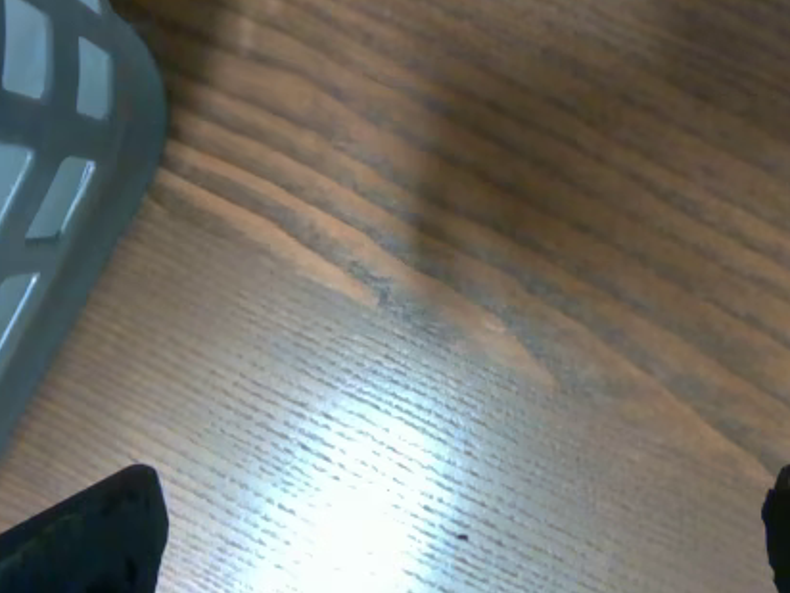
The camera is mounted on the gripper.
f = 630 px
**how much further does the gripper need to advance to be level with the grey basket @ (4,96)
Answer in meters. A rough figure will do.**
0.05

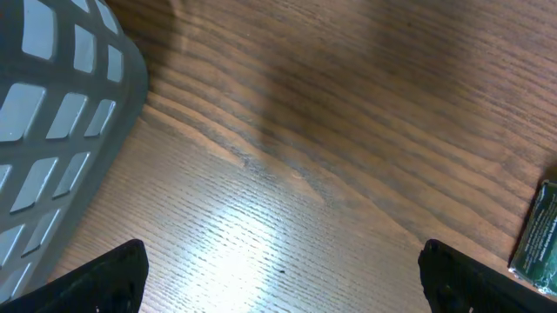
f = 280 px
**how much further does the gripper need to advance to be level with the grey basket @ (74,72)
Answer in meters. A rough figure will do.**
0.05

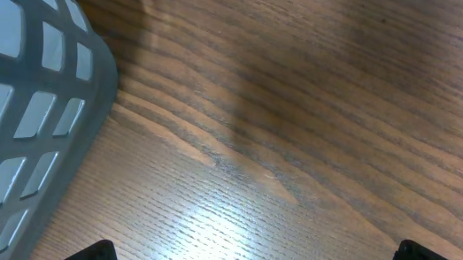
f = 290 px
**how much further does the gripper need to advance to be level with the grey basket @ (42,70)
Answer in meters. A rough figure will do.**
0.05

